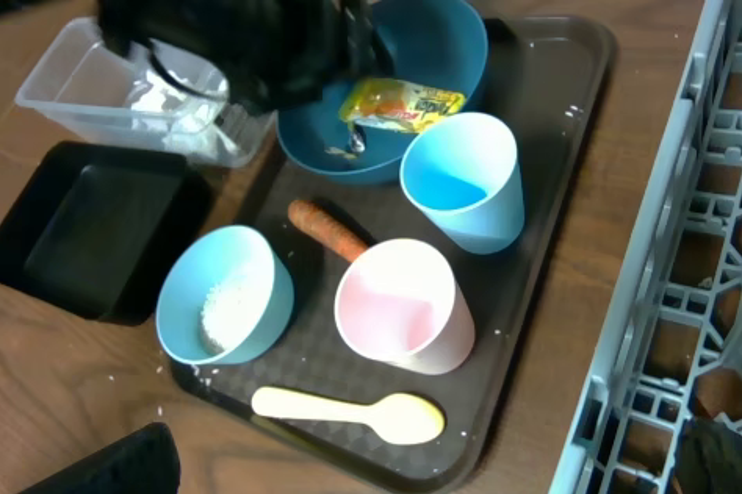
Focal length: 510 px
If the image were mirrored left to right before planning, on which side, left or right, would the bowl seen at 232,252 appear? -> right
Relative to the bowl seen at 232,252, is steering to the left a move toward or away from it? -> toward
